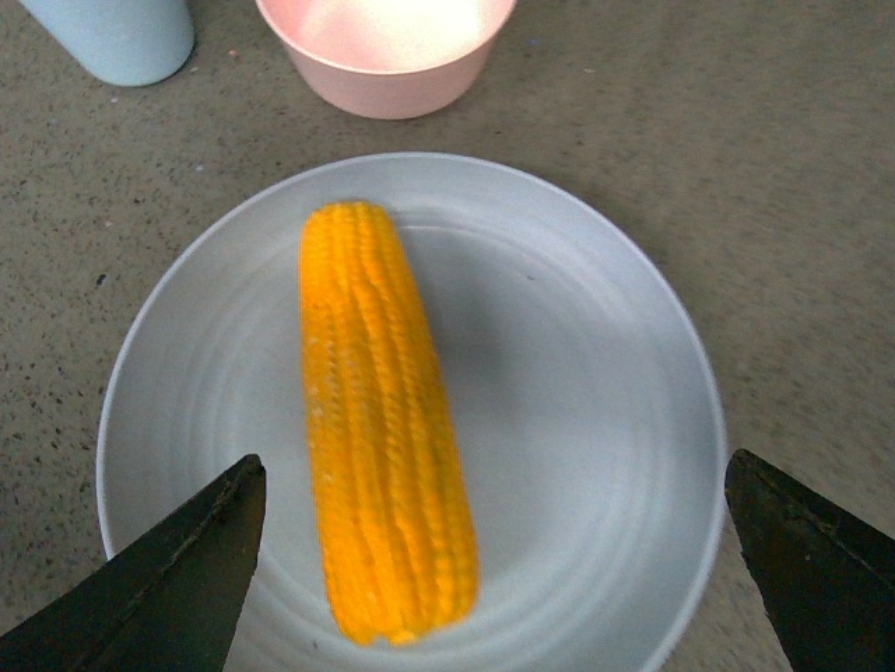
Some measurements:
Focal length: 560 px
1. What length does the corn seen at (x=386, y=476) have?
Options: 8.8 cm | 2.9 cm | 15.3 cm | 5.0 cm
15.3 cm
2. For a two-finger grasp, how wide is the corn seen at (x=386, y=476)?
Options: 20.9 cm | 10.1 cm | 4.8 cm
4.8 cm
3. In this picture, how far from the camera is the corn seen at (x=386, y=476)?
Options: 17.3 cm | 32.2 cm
17.3 cm
